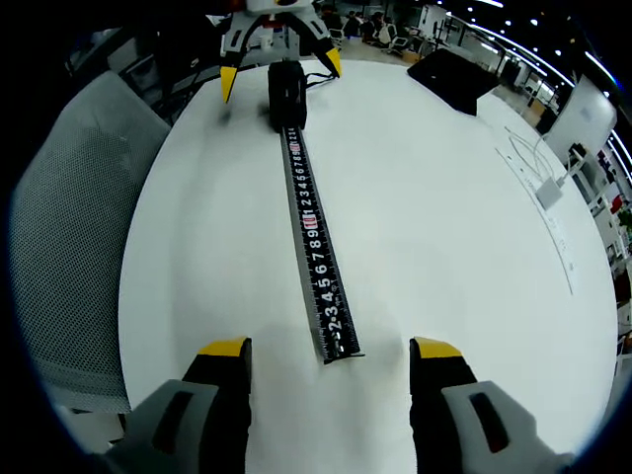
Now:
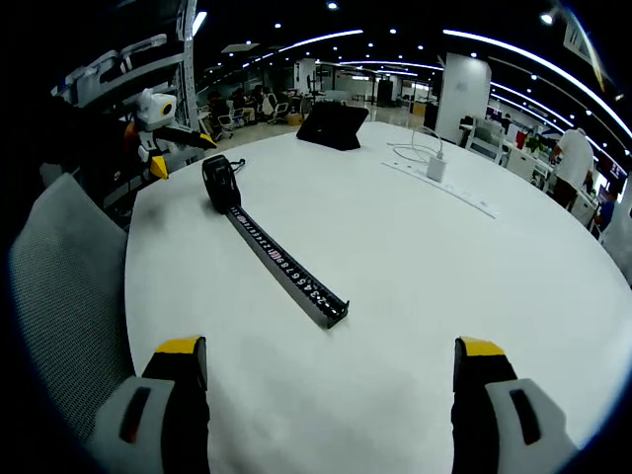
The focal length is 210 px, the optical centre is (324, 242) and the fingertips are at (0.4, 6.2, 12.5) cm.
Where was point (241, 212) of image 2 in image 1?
[298, 138]
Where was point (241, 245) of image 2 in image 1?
[278, 183]
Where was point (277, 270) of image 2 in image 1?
[302, 247]
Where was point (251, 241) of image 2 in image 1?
[290, 185]
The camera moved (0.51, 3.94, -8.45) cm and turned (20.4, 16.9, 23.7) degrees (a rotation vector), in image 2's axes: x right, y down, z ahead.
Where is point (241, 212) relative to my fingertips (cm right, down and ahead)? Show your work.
Same point in image 1: (298, 138)
Lens distortion: too large to triangulate
Depth by eye ~ 30.1 cm
Right of the camera ~ -12.6 cm
Down from the camera ~ -4.5 cm
From the fingertips = (right, down, depth) - fingertips = (-12.6, -4.5, 30.1) - (0.4, 6.2, 12.5) = (-13.0, -10.7, 17.6) cm
Is that point where the fingertips would close? no
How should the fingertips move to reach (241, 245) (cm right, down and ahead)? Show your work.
Same point in image 1: (278, 183)
Lens distortion: small
With the camera's turn undone = (278, 183) rotated by (-20.4, -16.9, -23.7) degrees = (202, 295)
Parallax in y = 295 - 245 = 50 px
Pixels from centre = 295 - 242 = 53 px
Depth = (focal length * move down - pixels from centre * move ahead) / parallax = (210 * 3.94 - 53 * (-8.45)) / 50 = (827.4 - (-447.85)) / 50 = 1275.25 / 50 = 25.5 cm
Right of the camera ~ -10.6 cm
Down from the camera ~ 0.4 cm
From the fingertips = (right, down, depth) - fingertips = (-10.6, 0.4, 25.5) - (0.4, 6.2, 12.5) = (-11.0, -5.8, 13.0) cm
Is that point where the fingertips would close? no
